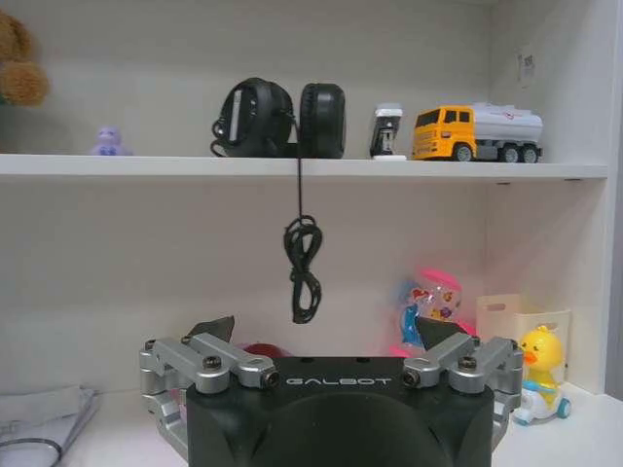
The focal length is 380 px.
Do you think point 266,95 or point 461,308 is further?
point 461,308

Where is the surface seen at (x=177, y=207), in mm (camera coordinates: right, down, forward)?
(-204, -46, 603)

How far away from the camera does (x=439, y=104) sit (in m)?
0.719

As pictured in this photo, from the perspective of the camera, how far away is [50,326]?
0.571 metres

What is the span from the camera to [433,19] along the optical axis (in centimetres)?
69.8

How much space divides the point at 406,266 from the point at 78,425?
57.5 cm

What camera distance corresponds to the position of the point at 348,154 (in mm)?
678

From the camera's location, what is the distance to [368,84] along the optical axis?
0.676 meters

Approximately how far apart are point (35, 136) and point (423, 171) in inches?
21.31

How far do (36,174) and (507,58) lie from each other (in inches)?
30.00

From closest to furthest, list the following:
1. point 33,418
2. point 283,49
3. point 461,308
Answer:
point 33,418
point 283,49
point 461,308

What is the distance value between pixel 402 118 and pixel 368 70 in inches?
4.15

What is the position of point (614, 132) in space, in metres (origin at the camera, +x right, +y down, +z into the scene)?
(0.432, -0.146, 0.528)

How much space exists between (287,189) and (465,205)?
14.28 inches

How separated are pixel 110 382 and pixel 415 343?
500 mm

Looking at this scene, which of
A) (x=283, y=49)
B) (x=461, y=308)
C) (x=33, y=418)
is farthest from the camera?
(x=461, y=308)

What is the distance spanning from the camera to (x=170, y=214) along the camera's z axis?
601mm

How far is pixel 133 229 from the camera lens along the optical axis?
1.933 feet

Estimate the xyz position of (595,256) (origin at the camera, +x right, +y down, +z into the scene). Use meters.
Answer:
(0.433, 0.029, 0.564)

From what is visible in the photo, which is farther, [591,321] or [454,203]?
[454,203]

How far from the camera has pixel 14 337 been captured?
0.559m

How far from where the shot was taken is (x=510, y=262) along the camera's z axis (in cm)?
71.7

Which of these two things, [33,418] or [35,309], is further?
[35,309]
